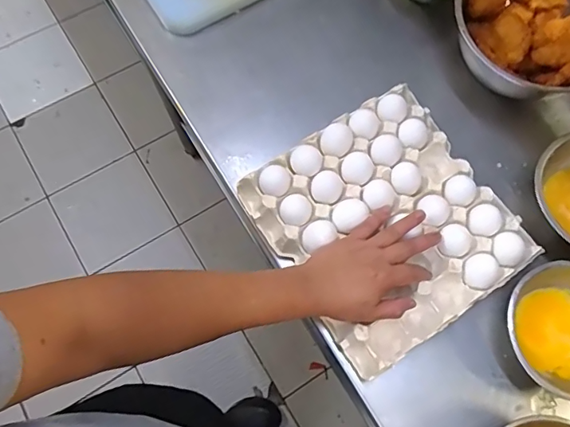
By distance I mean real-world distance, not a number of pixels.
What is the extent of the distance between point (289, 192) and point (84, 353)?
307 millimetres

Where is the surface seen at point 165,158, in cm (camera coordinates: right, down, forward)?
(-41.9, -19.5, 173.9)

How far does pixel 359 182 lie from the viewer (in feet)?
2.063

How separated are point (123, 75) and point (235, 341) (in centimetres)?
103.3

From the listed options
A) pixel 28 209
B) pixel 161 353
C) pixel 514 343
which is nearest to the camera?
pixel 161 353

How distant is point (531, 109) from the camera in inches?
28.52

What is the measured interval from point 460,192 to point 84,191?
1.401m

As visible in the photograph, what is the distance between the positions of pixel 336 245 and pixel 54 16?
6.051 ft

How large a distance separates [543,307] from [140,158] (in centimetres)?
140.6

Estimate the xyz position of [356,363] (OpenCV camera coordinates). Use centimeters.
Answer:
(8.8, 18.3, 59.1)

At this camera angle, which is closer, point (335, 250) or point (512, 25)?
point (335, 250)

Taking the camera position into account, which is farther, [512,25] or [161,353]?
[512,25]

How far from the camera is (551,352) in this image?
577 millimetres

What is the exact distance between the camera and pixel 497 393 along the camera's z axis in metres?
0.581

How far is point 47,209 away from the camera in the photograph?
1.673 metres

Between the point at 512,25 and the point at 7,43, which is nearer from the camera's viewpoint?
the point at 512,25

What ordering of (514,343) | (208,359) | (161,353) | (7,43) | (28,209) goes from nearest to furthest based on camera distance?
(161,353) → (514,343) → (208,359) → (28,209) → (7,43)

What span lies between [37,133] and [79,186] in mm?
292

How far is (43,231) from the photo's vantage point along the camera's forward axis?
1.694 m

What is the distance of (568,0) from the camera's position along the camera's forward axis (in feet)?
2.234

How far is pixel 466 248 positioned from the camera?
60.0 cm

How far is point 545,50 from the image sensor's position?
0.650 meters

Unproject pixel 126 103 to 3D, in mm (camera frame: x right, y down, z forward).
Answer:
(-562, -392, 1763)
